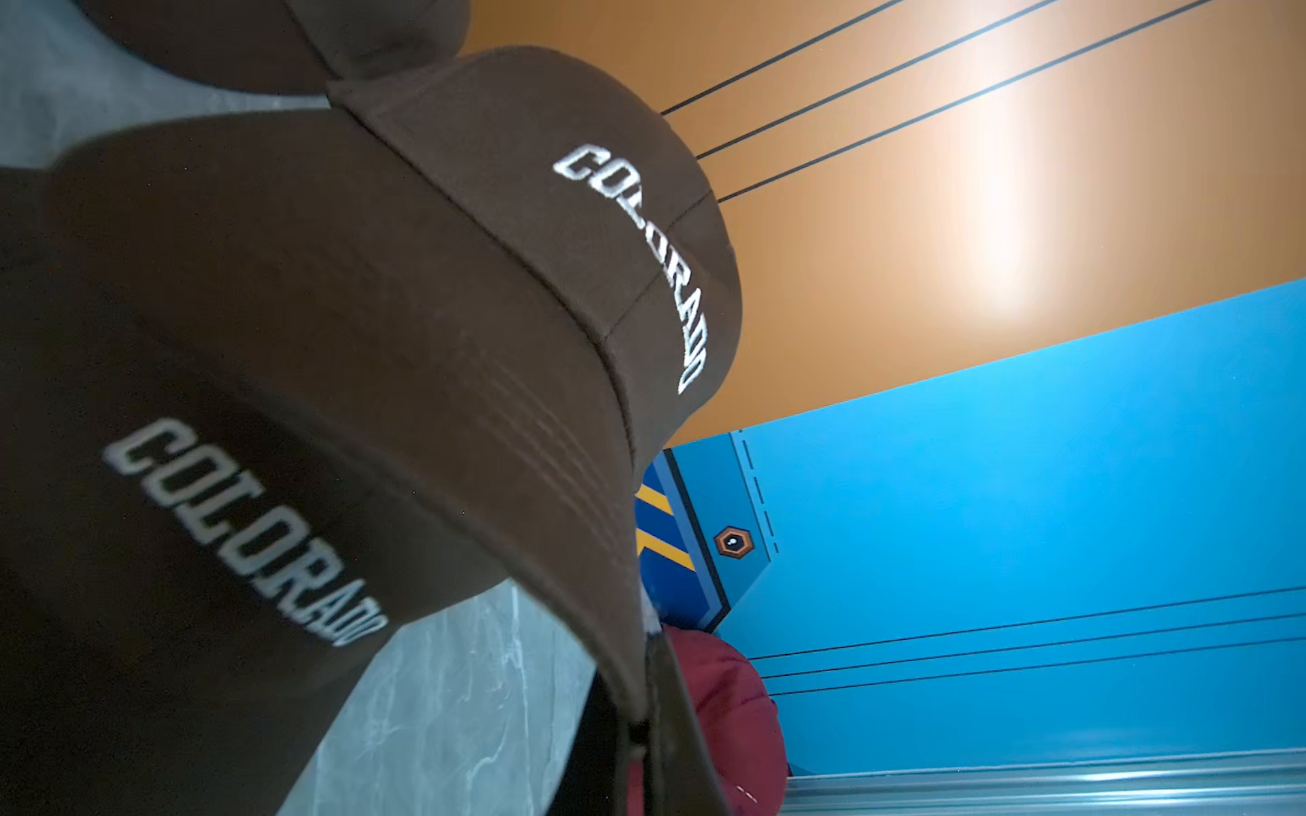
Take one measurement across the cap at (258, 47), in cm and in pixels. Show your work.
Actual size ~ 16.1 cm
Edges: (125, 47), (460, 47)
Size in the image = 460 - 125 = 335 px
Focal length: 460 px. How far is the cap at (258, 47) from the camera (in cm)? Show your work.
Distance = focal length * actual size / size in the image = 460 * 16.1 / 335 = 22.1 cm
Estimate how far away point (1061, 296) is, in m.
0.384
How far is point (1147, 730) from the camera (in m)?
0.579
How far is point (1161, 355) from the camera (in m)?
0.396
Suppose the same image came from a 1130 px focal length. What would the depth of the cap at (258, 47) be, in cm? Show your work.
Distance = focal length * actual size / size in the image = 1130 * 16.1 / 335 = 54.3 cm
